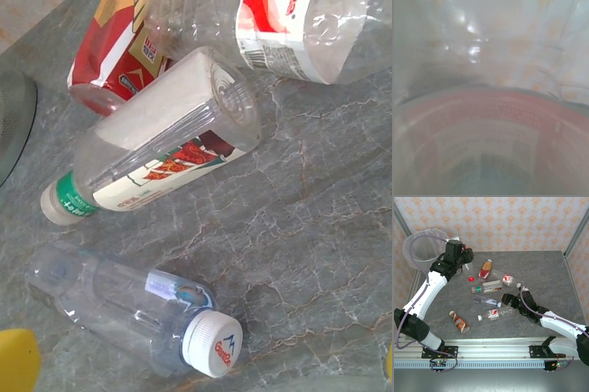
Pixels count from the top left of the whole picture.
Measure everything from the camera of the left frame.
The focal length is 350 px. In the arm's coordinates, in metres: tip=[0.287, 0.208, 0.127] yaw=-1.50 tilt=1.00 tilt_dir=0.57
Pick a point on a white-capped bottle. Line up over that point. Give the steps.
White-capped bottle: pixel (136, 313)
Where the gripper would land: (345, 349)
Gap right in the picture ≈ -0.095 m
Gap up in the picture ≈ 0.020 m
Picture right, in the arm's axes = (cos(yaw), sin(yaw)) = (cos(-1.50), sin(-1.50)) = (0.071, -0.997)
Picture up, in the arm's axes = (-sin(yaw), cos(yaw)) = (0.997, 0.071)
Move = gap right × picture right + gap up × picture up = -0.095 × (0.071, -0.997) + 0.020 × (0.997, 0.071) = (0.013, 0.096) m
New position = tip + move = (0.287, 0.208) + (0.013, 0.096) = (0.300, 0.304) m
Length of the move = √(0.013² + 0.096²) = 0.097 m
Lined up before the move (within 0.02 m)? 0.097 ≥ 0.02, so no
